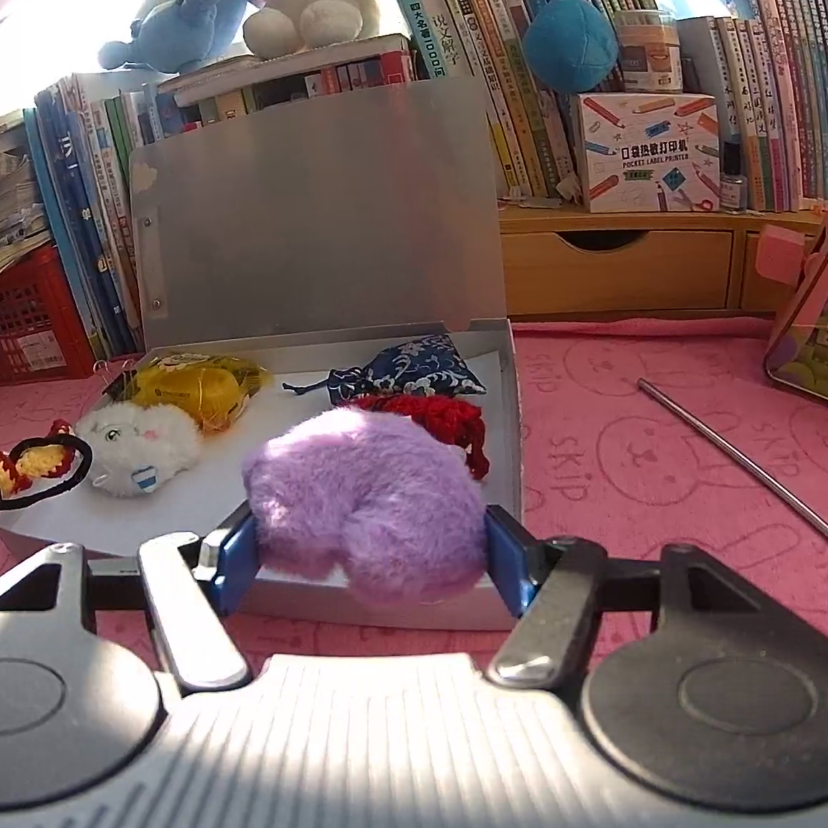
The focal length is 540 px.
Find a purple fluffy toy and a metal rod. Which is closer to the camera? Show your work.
Purple fluffy toy: pixel (364, 496), depth ≈ 12.8 cm
Metal rod: pixel (774, 487), depth ≈ 22.6 cm
Depths: 12.8 < 22.6
Answer: purple fluffy toy
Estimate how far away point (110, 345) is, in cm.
50.7
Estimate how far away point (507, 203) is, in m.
0.439
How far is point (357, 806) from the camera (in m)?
0.036
